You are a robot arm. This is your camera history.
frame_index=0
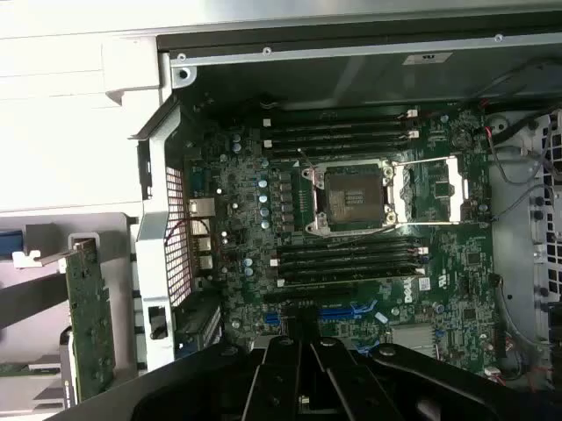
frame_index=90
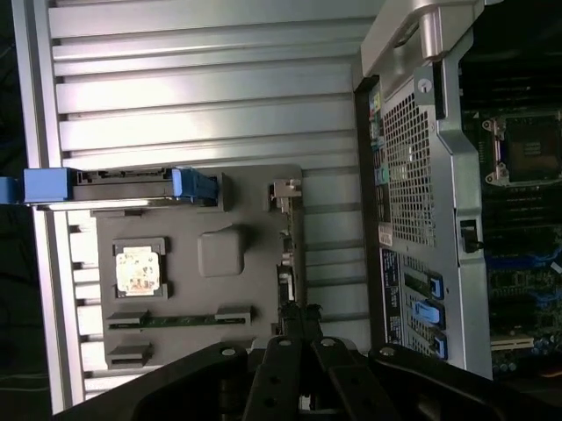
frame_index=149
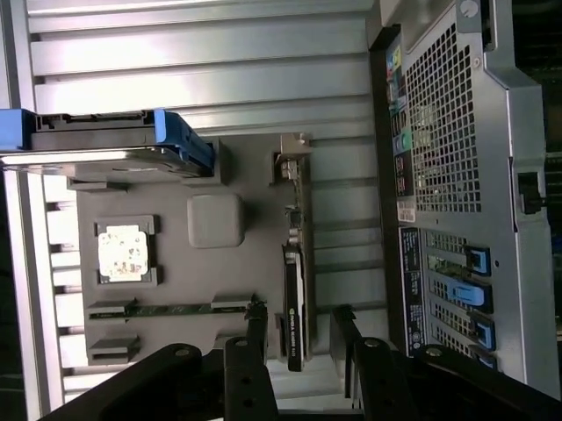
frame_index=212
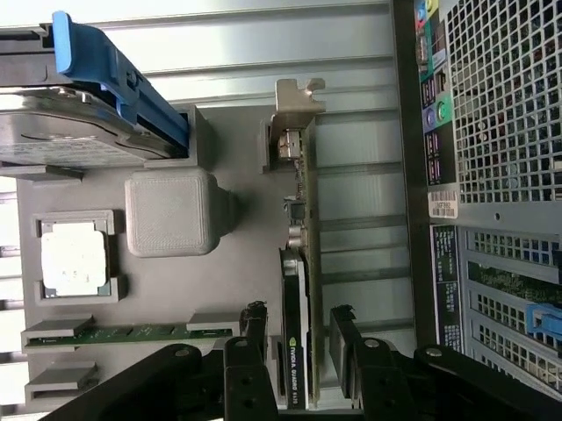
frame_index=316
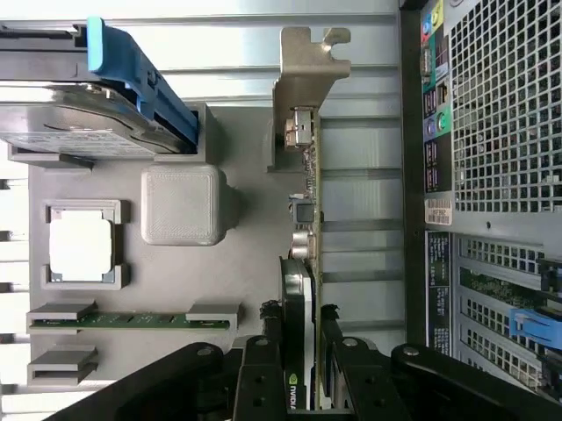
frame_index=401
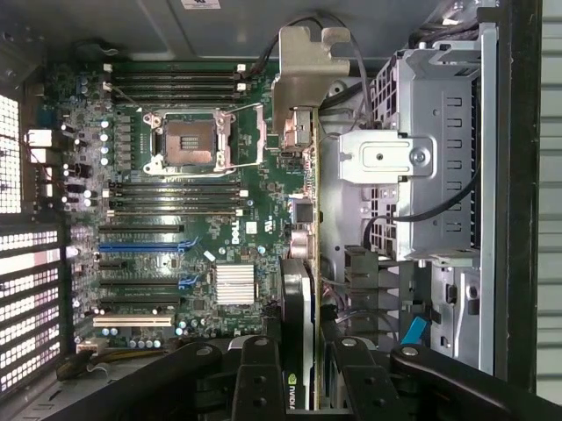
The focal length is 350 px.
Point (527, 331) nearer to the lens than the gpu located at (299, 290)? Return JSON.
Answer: {"estimate": false}
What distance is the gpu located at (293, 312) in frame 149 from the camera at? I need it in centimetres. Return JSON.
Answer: {"estimate_cm": 24.9}
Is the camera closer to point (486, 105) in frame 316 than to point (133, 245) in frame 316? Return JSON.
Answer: {"estimate": true}
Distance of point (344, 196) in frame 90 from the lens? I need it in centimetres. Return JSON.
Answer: {"estimate_cm": 37.0}
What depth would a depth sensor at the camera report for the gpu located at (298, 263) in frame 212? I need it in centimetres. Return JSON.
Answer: {"estimate_cm": 17.9}
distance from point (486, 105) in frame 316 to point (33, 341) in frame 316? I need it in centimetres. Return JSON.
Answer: {"estimate_cm": 34.2}
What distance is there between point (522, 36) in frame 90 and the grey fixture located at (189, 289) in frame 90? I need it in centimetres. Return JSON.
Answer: {"estimate_cm": 40.1}
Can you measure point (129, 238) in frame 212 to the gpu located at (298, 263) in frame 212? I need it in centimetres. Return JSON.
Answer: {"estimate_cm": 9.0}
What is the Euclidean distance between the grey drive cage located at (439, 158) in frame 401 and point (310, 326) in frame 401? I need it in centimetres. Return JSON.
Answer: {"estimate_cm": 24.4}
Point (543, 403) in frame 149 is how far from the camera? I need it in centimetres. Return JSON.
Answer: {"estimate_cm": 7.6}
